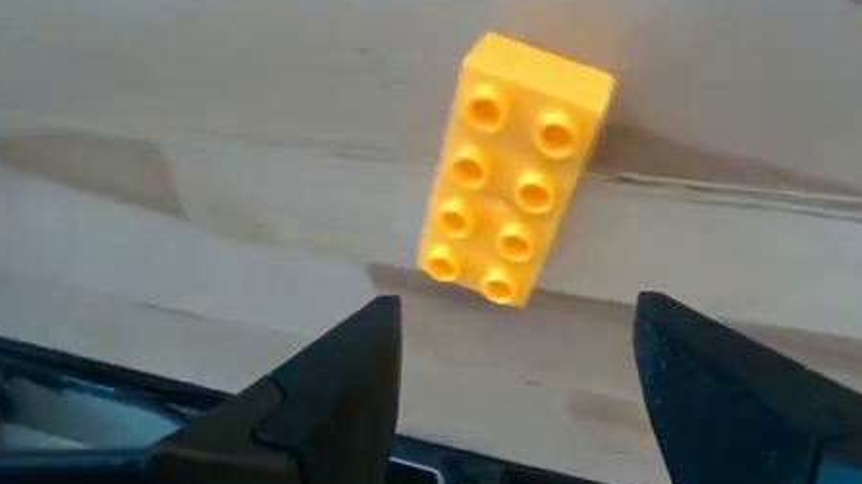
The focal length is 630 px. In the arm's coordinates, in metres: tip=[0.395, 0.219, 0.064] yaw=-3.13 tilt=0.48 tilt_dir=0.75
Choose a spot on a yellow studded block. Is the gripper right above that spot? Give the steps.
Yellow studded block: at (533, 97)
Spot straight below the gripper: (583, 177)
Error right in the image ≈ -0.014 m
Error up in the image ≈ 0.016 m
Image right, in the arm's axes = (cos(yaw), sin(yaw)) = (cos(-3.13), sin(-3.13)) = (-1.000, -0.012)
Image up, in the arm's axes = (-sin(yaw), cos(yaw)) = (0.012, -1.000)
Move = error right * image right + error up * image up = -0.014 * (-1.000, -0.012) + 0.016 * (0.012, -1.000) = (0.014, -0.016) m
New position = tip + move = (0.395, 0.219) + (0.014, -0.016) = (0.409, 0.203) m
Distance to move = sqrt(0.014^2 + (-0.016)^2) = 0.021 m
Lined up (within 0.02 m)? 0.021 >= 0.02, so no
